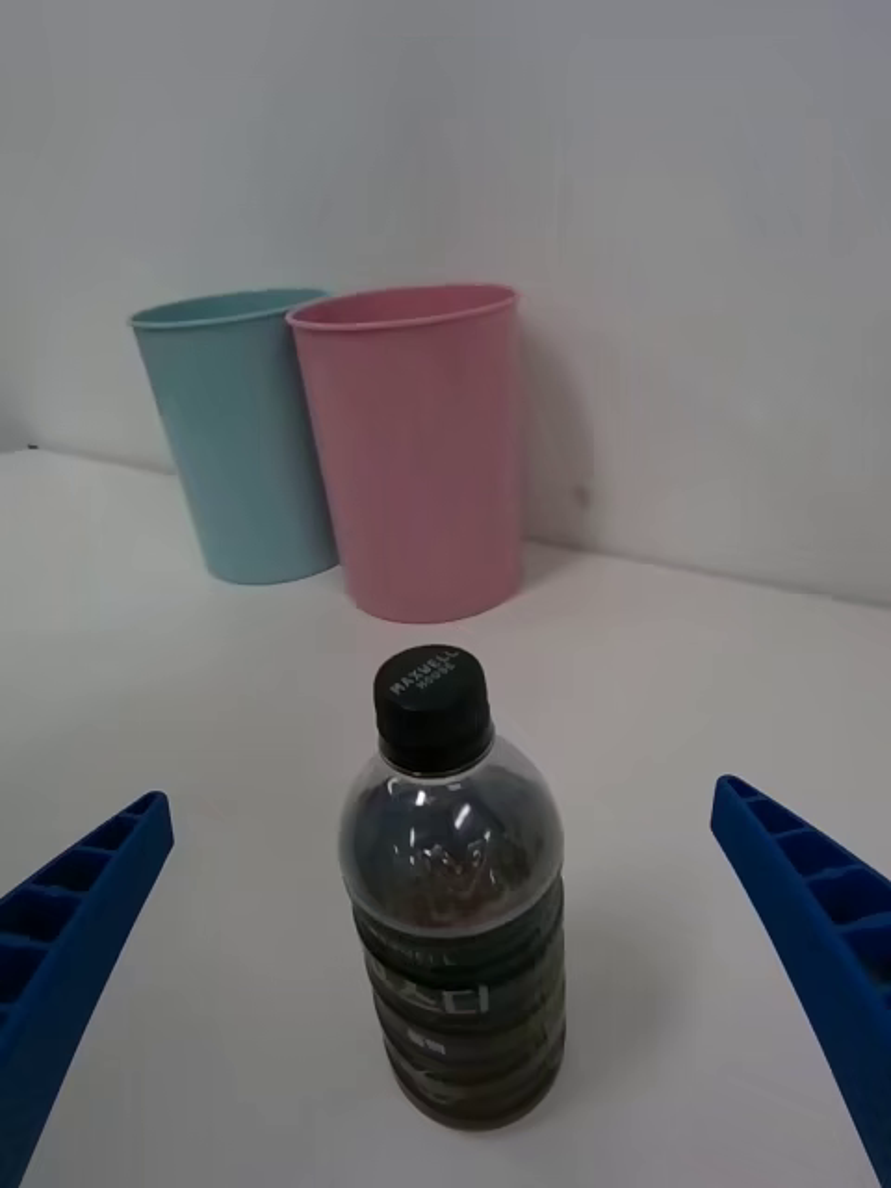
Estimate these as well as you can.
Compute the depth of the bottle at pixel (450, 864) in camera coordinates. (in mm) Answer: Its depth is about 196 millimetres.
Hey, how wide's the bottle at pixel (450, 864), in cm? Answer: About 6.4 centimetres, judging by the image.
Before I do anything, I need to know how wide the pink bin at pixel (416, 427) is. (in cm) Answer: I'd estimate 14.2 centimetres.
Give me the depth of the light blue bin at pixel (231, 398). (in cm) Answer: Roughly 54.8 centimetres from the viewpoint.
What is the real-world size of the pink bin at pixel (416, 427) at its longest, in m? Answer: Probably 0.261 metres.
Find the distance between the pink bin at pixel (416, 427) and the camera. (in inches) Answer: Approximately 18.8 inches.
